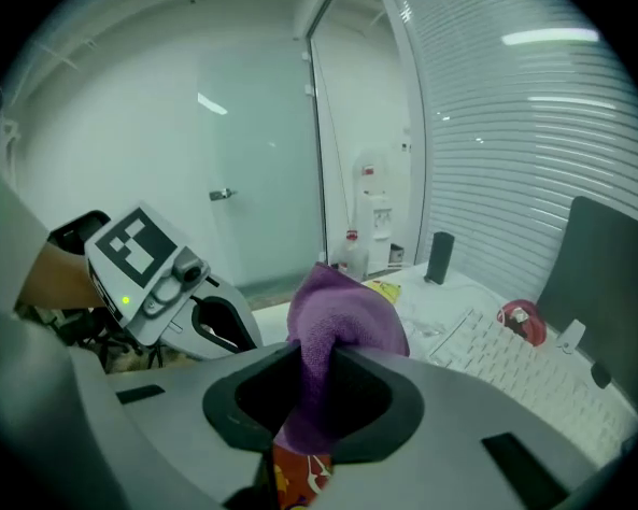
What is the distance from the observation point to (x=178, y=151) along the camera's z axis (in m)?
0.905

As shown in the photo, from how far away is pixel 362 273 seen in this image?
5.850 feet

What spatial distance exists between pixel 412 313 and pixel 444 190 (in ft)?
1.235

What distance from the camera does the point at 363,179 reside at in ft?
5.120

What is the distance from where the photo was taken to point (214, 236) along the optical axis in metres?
1.214

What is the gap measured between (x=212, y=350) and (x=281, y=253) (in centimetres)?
132.5

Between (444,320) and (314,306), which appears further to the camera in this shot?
(444,320)

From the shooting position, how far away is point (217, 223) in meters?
1.187

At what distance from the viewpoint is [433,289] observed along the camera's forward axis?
12.62 inches

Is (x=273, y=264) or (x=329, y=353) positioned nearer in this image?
(x=329, y=353)

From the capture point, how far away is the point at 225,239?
1247 mm

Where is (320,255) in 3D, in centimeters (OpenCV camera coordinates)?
(1.1, 0.5, 153.4)

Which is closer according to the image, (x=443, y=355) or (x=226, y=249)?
(x=443, y=355)

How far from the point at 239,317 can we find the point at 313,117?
58.12 inches

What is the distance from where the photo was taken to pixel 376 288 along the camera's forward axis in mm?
324

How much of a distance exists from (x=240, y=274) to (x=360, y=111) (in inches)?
78.01

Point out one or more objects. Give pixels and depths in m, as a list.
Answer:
- cloth (338, 316): 0.102 m

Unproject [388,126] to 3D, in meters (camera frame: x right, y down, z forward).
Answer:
(0.760, -1.393, 1.430)
